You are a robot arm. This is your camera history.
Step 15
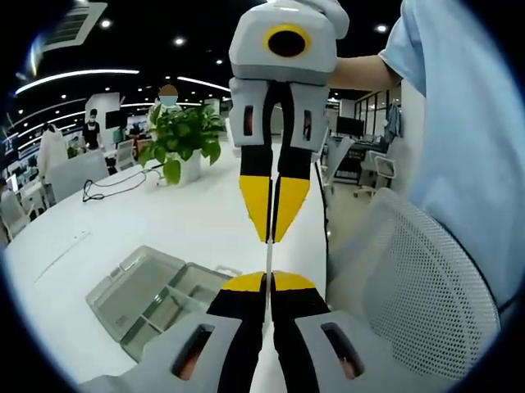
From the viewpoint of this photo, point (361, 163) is 90 inches away.
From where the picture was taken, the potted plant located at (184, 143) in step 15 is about 21 inches away.
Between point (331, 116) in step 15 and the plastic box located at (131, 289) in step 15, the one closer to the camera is the plastic box located at (131, 289) in step 15.
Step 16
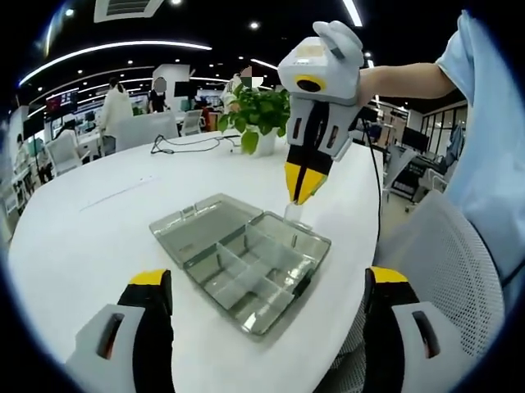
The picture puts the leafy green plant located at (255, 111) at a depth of 24 inches.
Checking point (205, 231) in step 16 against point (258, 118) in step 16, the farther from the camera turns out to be point (258, 118) in step 16.
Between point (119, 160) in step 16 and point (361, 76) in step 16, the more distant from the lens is point (119, 160) in step 16.
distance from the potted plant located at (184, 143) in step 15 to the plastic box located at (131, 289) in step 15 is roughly 20 inches
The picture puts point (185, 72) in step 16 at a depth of 158 inches.
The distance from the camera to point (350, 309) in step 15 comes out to 7 inches.
